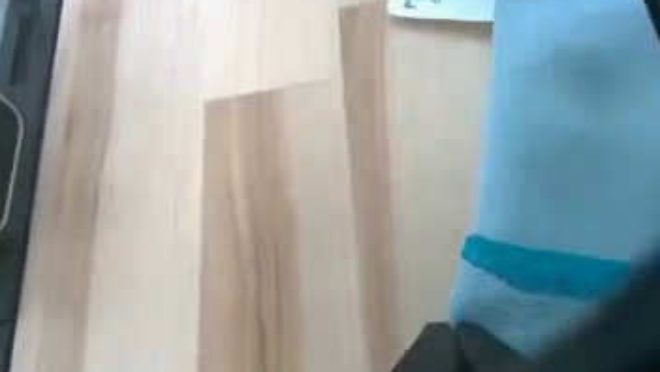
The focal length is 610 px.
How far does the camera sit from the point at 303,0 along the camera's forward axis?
0.658 ft

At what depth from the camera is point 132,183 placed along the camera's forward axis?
0.18m

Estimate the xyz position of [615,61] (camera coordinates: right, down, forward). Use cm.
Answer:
(7.6, -3.3, 15.8)

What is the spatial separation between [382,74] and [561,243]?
7.2 cm

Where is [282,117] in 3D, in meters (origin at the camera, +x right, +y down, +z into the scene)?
(-0.013, -0.020, 0.182)

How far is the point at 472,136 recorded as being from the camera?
164 millimetres

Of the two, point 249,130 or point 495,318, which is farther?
point 249,130

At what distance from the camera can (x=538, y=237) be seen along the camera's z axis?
0.473ft

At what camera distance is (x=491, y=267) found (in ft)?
0.47

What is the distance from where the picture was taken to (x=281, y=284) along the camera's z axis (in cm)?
15.8

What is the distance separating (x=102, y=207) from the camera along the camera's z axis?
0.598 feet

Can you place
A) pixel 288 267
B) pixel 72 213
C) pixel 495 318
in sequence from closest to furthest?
pixel 495 318
pixel 288 267
pixel 72 213

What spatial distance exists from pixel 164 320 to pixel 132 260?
0.02 m

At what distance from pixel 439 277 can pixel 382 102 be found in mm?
55

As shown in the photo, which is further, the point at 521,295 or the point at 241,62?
the point at 241,62

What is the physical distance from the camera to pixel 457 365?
0.275ft

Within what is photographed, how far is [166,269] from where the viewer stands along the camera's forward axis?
168mm

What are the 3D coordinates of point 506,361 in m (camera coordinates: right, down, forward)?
(0.025, 0.025, 0.083)

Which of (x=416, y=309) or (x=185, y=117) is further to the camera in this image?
(x=185, y=117)

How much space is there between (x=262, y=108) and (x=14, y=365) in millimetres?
97

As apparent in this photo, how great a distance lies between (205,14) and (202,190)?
6.5cm

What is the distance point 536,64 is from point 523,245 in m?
0.05

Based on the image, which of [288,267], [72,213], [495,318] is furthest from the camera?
[72,213]
